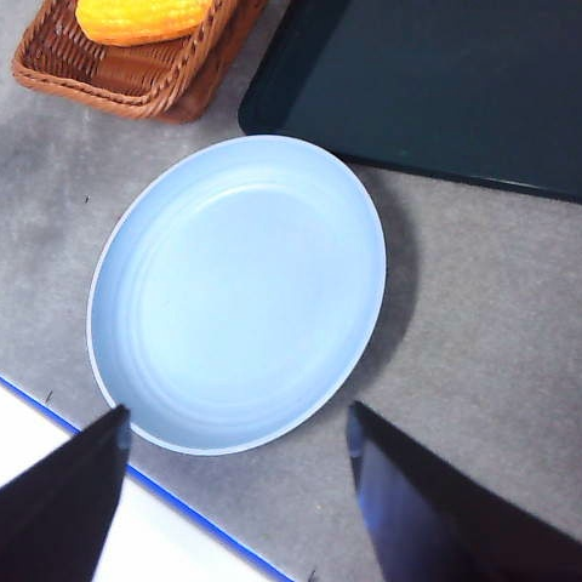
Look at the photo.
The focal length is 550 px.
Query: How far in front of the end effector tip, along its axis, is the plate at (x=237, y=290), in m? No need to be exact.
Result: About 0.22 m
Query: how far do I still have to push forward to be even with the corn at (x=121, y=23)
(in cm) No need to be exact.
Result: About 35 cm
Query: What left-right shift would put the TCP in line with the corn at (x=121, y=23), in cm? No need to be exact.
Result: 9 cm left
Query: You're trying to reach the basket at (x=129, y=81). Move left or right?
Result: Left
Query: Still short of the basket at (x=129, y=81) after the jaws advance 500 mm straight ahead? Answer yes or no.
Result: No
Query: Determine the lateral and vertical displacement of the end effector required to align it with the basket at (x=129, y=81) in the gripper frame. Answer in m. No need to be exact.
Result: 0.09 m left / 0.07 m up
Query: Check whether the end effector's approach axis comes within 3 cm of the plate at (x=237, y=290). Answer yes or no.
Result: No
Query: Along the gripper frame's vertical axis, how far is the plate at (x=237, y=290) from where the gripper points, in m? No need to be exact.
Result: 0.05 m down
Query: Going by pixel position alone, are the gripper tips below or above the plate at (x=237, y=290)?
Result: Below
